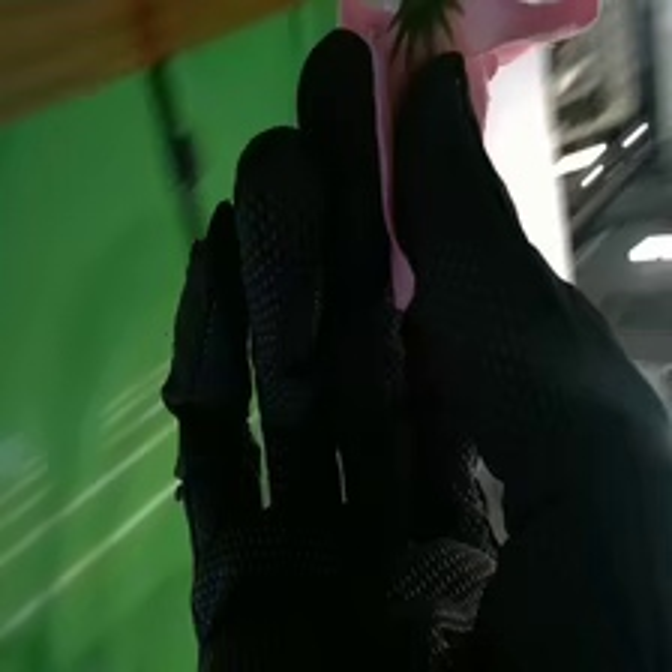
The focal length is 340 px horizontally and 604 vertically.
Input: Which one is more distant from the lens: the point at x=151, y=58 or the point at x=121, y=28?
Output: point at x=151, y=58
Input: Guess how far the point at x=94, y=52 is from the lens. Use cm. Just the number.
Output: 31.3
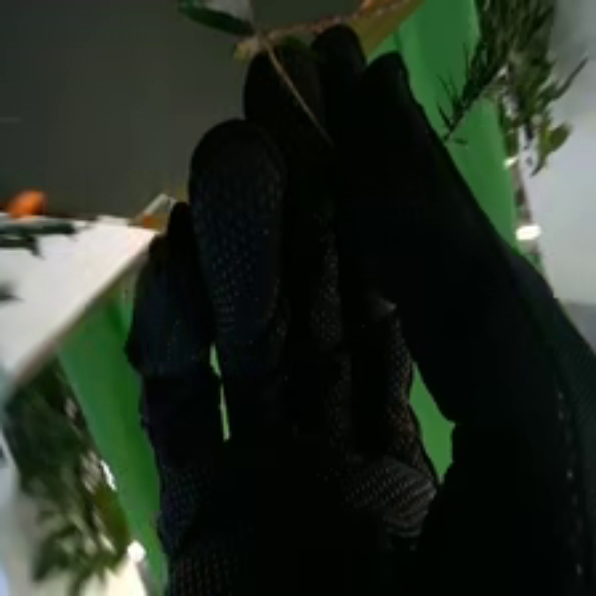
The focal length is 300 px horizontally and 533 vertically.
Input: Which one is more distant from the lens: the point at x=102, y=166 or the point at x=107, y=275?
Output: point at x=107, y=275
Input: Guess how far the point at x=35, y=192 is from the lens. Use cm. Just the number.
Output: 18.4
